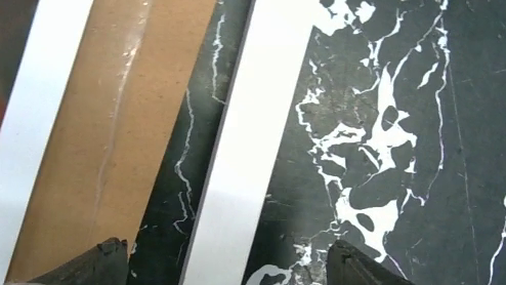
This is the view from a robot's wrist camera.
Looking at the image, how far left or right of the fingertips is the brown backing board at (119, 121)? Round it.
Something like 4 centimeters to the left.

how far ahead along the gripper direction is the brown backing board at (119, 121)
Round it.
4 centimeters in the pointing direction.

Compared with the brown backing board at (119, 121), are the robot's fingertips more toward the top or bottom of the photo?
The robot's fingertips are nearer the bottom of the photo than the brown backing board at (119, 121).

